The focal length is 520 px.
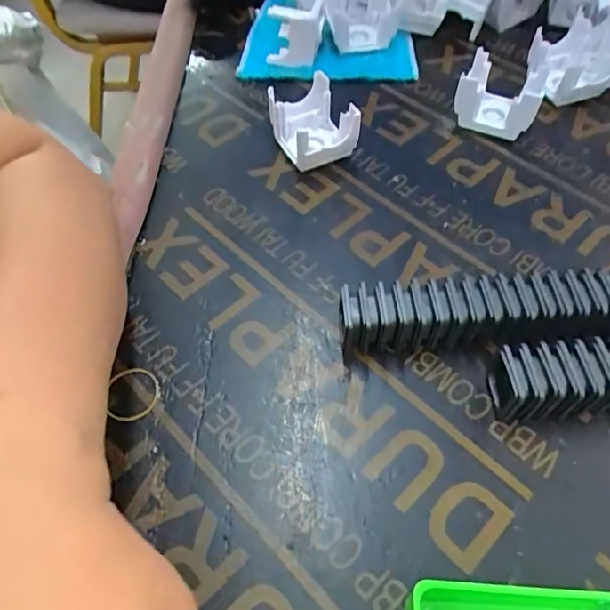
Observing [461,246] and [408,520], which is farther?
[461,246]

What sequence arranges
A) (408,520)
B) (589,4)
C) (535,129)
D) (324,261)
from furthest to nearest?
(589,4), (535,129), (324,261), (408,520)

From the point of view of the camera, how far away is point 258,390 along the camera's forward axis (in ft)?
0.895

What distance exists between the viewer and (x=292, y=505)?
24.2 centimetres

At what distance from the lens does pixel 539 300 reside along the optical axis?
27.0cm

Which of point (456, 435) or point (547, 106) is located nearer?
point (456, 435)

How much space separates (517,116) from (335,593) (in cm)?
32.6

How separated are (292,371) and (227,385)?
0.035m

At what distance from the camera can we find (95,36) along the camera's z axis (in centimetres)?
106.4

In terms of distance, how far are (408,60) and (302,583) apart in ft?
1.309

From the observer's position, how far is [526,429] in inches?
10.17

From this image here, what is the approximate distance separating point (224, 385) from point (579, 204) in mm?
261

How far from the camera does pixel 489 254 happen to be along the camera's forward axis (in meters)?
0.325

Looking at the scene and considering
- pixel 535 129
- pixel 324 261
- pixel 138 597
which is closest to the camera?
pixel 138 597

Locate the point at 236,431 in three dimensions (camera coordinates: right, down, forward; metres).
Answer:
(-0.034, 0.063, 0.261)

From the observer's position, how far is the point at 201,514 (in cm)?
24.0

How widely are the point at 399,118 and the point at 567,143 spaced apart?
12.3 cm

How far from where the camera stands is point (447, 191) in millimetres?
354

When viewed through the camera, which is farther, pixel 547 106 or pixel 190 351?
pixel 547 106

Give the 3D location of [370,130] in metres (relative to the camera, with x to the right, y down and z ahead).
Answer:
(0.049, -0.131, 0.390)

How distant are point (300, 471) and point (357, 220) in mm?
167

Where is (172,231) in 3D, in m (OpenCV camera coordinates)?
(-0.086, -0.047, 0.337)

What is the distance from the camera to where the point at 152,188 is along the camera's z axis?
1.164ft
